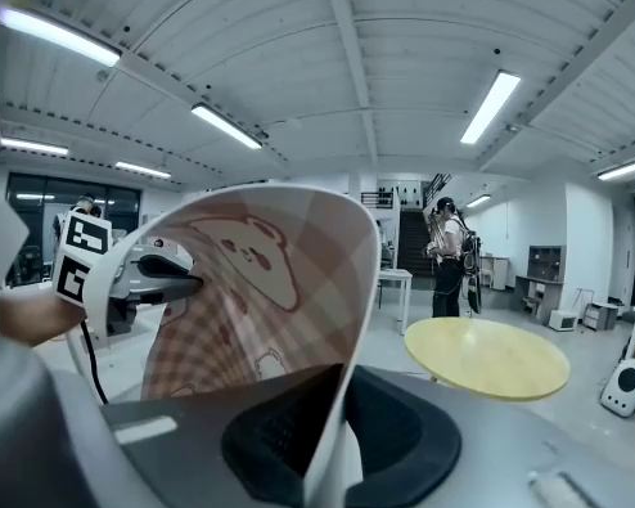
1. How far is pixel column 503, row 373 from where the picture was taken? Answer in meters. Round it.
0.31
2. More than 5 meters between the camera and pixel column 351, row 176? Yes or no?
No
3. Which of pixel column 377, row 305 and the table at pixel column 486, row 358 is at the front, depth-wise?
table at pixel column 486, row 358
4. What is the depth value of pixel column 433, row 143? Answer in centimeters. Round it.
258
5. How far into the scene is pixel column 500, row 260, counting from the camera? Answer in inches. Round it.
126
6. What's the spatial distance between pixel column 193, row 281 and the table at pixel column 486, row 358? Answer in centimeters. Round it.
71
